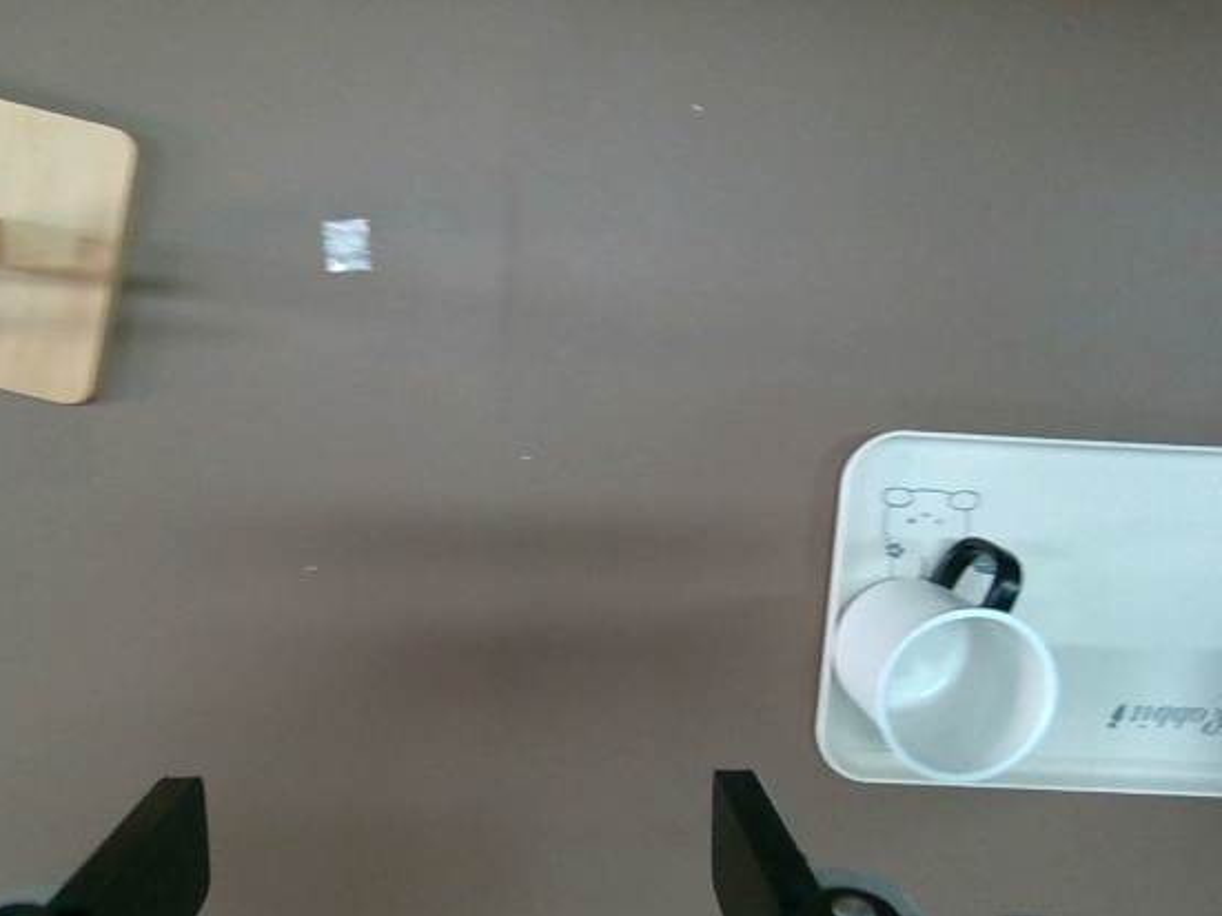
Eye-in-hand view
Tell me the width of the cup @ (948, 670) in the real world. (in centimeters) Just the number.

9.4

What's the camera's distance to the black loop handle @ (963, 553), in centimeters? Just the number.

49.4

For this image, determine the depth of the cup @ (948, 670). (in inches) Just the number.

20.3

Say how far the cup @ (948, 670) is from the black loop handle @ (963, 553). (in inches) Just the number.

3.0

